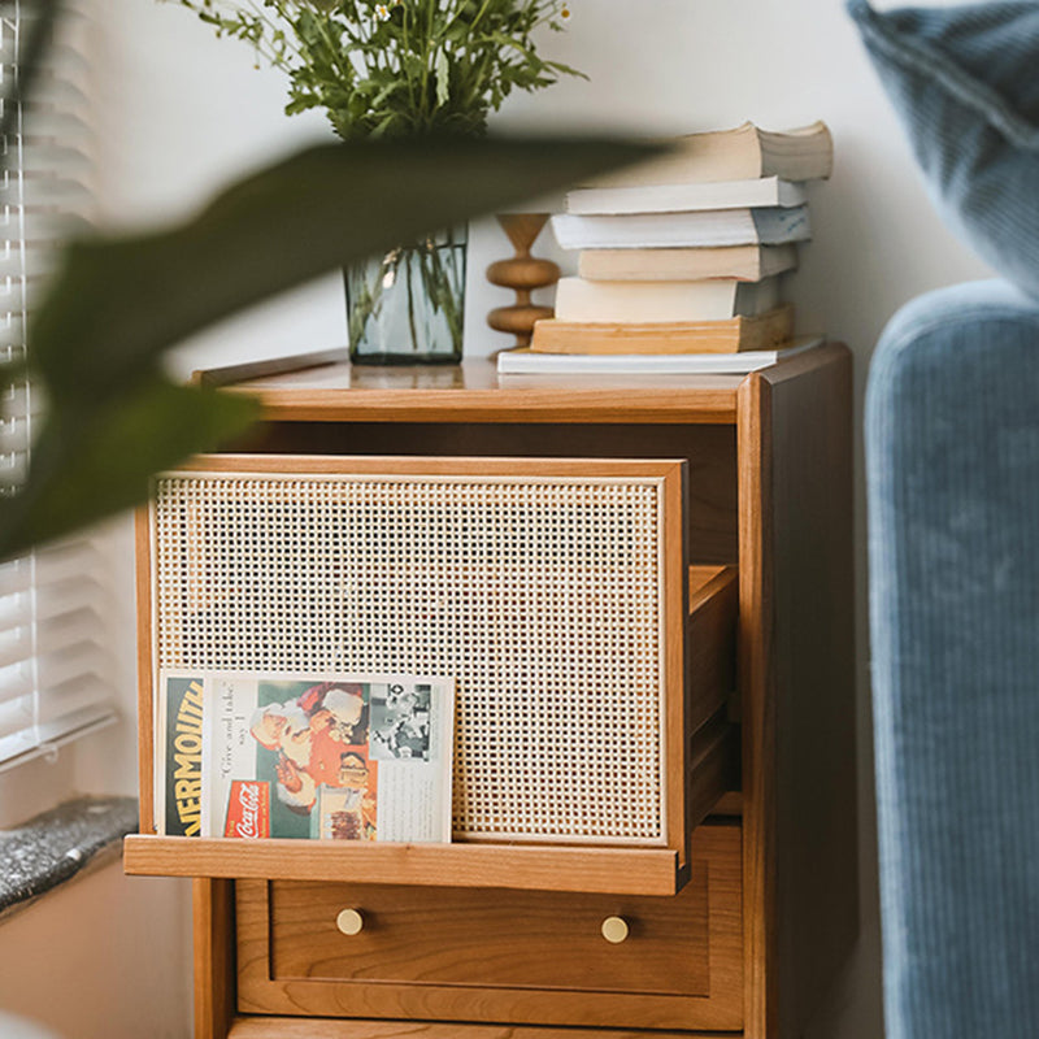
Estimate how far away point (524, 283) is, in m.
3.063
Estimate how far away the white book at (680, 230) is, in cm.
279.4
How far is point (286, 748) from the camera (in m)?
2.533
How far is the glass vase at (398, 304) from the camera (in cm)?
292.3
